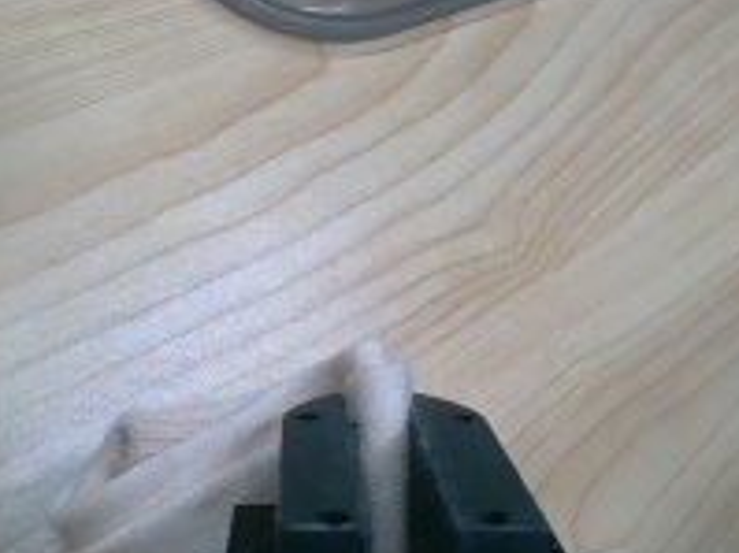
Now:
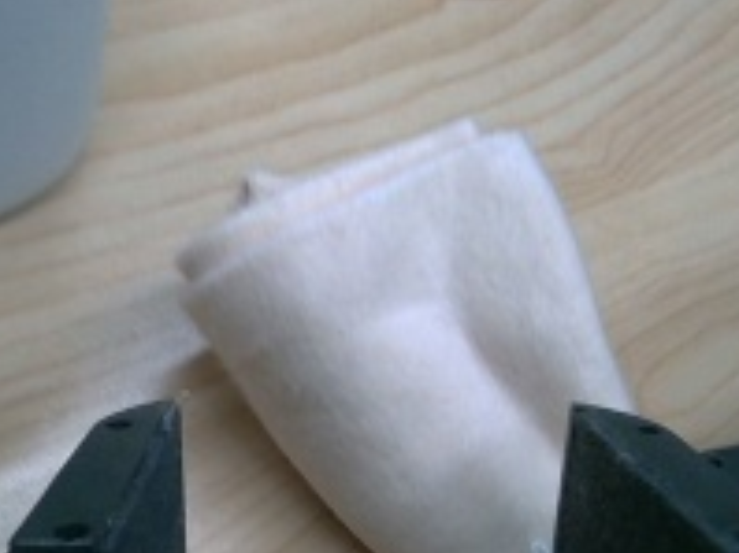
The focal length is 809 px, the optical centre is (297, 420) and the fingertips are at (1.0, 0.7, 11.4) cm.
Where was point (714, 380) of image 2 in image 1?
[651, 493]
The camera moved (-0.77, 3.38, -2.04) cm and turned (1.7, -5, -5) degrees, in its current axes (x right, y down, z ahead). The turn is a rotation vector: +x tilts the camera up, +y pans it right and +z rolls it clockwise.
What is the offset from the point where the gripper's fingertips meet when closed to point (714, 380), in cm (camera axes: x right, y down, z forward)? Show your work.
Match in image 1: (651, 493)
Lens distortion: small
Corrected for the turn = (651, 493) rotated by (-1.7, 5, 5) degrees = (731, 556)
Shift in y = 556 − 380 = 176 px
Pixels from centre = 556 − 420 = 136 px
Depth = (focal length × move down − pixels from centre × move ahead) ÷ shift = (809 × 3.38 − 136 × (-2.04)) ÷ 176 = (2734.42 − (-277.44)) ÷ 176 = 3011.86 ÷ 176 = 17.1 cm
Right of the camera = (x − centre x) × depth ÷ focal length = (714 − 297) × 17.1 ÷ 809 = 8.8 cm
Down from the camera = (y − centre y) × depth ÷ focal length = (380 − 420) × 17.1 ÷ 809 = -0.8 cm
From the fingertips = (right, down, depth) − fingertips = (8.8, -0.8, 17.1) − (1.0, 0.7, 11.4) = (7.8, -1.5, 5.7) cm
Is that point where the fingertips would close? no
